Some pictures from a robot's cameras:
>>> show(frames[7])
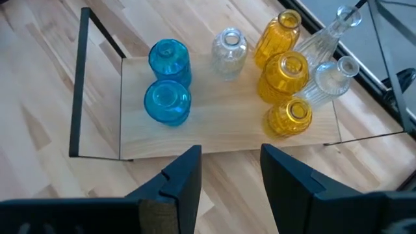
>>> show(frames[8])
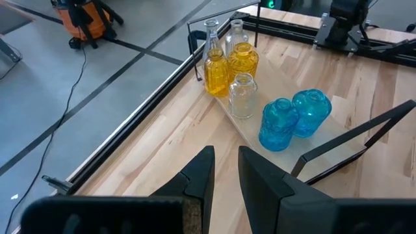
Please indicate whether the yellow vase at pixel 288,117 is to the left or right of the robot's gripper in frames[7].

right

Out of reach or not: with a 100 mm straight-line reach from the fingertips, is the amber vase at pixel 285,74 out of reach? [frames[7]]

yes

